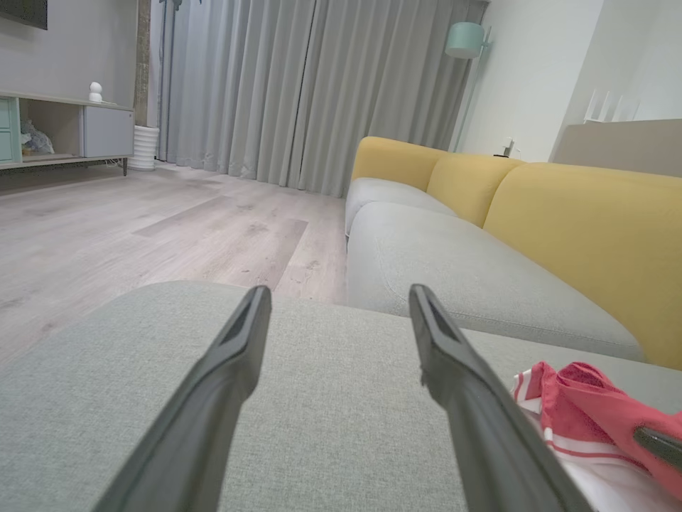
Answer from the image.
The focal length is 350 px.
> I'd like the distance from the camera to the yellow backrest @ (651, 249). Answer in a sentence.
The yellow backrest @ (651, 249) is at a depth of 75 centimeters.
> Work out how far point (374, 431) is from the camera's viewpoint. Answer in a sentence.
From the viewpoint of this photo, point (374, 431) is 26 centimeters away.
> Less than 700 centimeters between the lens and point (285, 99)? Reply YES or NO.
YES
